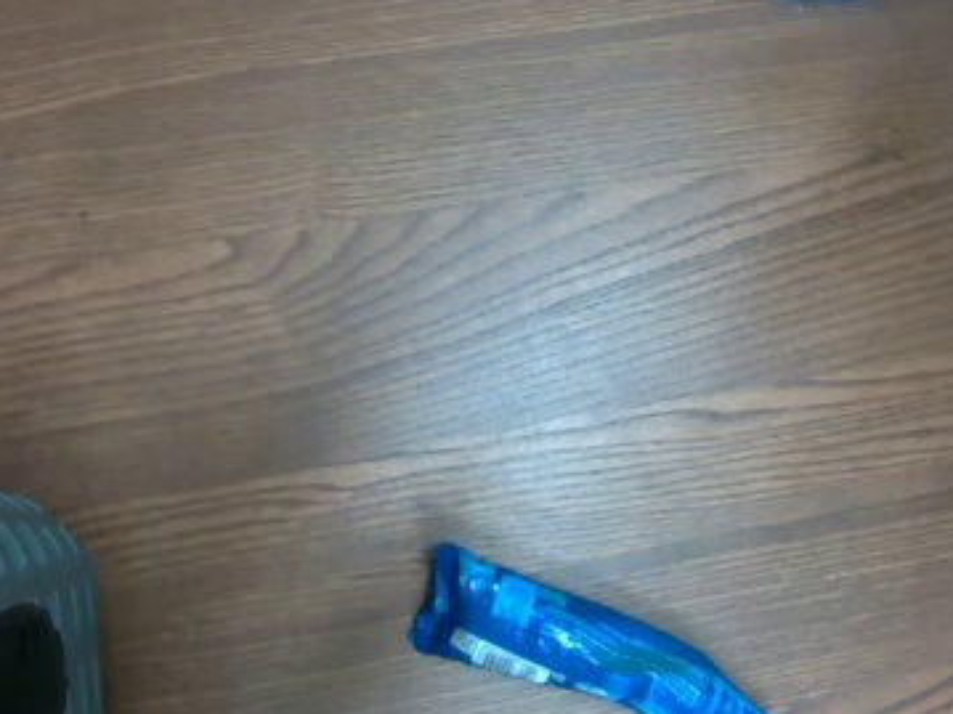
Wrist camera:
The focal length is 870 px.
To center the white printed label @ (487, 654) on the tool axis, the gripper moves 0.9 centimeters left and 23.2 centimeters down.
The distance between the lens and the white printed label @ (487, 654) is 40.2 centimeters.
